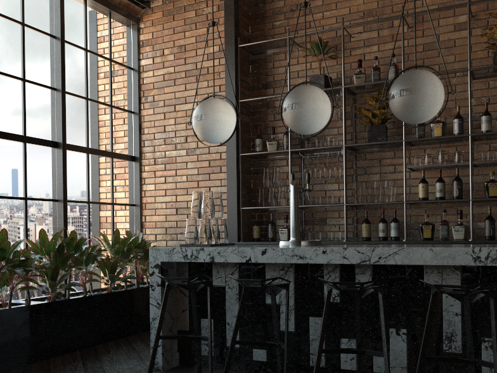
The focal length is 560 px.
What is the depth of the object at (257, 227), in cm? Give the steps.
Edges: (256, 214), (256, 241)
Actual size ≈ 29.7 cm
Size in the image = 241 - 214 = 27 px
Depth = focal length * actual size / size in the image = 560 * 29.7 / 27 = 616.0 cm
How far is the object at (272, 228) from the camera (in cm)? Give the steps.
Edges: (272, 212), (271, 241)
Actual size ≈ 30.2 cm
Size in the image = sqrt((272 - 271)^2 + (241 - 212)^2) = 29 px
Depth = focal length * actual size / size in the image = 560 * 30.2 / 29 = 583.2 cm
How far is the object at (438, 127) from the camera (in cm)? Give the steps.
Edges: (439, 114), (439, 137)
Actual size ≈ 20.8 cm
Size in the image = 137 - 114 = 23 px
Depth = focal length * actual size / size in the image = 560 * 20.8 / 23 = 506.4 cm
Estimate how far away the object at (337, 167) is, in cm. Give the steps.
Edges: (339, 153), (335, 177)
Actual size ≈ 24.4 cm
Size in the image = sqrt((339 - 335)^2 + (177 - 153)^2) = 24 px
Depth = focal length * actual size / size in the image = 560 * 24.4 / 24 = 569.3 cm
